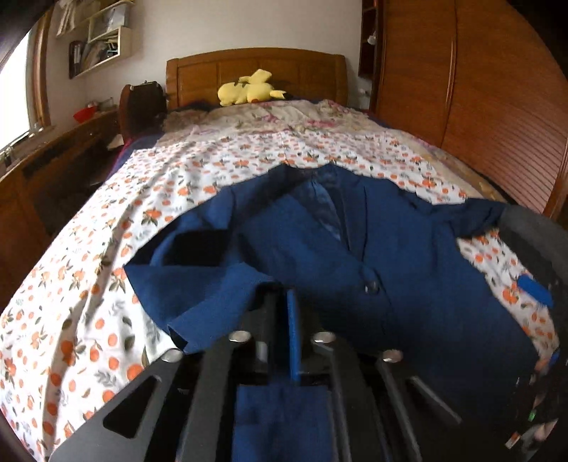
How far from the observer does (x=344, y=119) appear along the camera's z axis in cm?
119.0

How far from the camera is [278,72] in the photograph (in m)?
1.36

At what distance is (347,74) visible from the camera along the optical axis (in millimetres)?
1490

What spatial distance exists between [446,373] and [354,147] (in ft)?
2.51

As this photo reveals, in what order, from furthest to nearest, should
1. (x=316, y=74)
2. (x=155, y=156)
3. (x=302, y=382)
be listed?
(x=316, y=74) > (x=155, y=156) > (x=302, y=382)

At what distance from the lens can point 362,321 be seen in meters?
0.23

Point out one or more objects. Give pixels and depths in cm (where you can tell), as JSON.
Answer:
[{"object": "wooden headboard", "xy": [316, 76], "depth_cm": 141.9}, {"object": "yellow plush toy", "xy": [249, 89], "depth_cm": 126.5}, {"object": "navy suit jacket", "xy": [408, 249], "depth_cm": 33.4}, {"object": "bed sheet", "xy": [89, 320]}]

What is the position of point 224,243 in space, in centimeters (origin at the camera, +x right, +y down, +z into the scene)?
(-8.9, 0.6, 32.5)

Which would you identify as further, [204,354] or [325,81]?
[325,81]

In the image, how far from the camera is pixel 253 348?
0.244 feet

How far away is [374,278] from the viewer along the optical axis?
11.21 inches

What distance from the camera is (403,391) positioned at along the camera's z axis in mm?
47

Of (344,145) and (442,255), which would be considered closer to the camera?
(442,255)

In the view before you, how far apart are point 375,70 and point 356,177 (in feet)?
4.44

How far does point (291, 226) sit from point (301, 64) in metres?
1.70

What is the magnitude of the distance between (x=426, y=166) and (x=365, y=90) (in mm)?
1530

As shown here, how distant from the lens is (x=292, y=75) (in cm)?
138.5

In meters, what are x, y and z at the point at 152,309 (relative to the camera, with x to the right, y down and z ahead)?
(-0.149, 0.080, 0.209)
